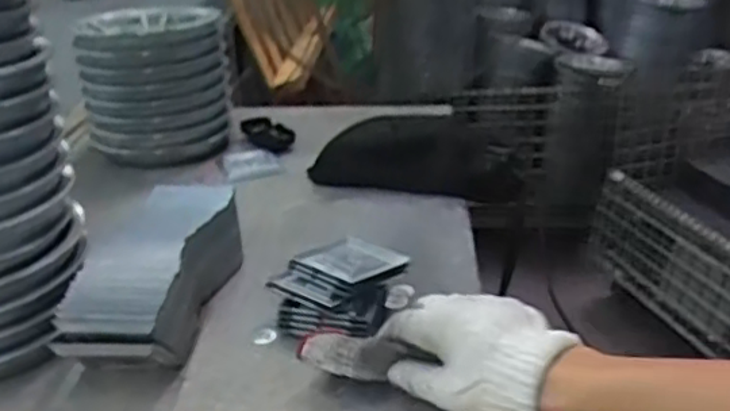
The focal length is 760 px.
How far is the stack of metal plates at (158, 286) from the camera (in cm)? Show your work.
Edge pixels: (206, 186), (105, 362)
True size ≈ 20.1 cm
Size in the image = √((206 - 105)² + (362 - 186)²) = 203 px
Depth = focal length · true size / size in the image = 760 · 20.1 / 203 = 75.3 cm
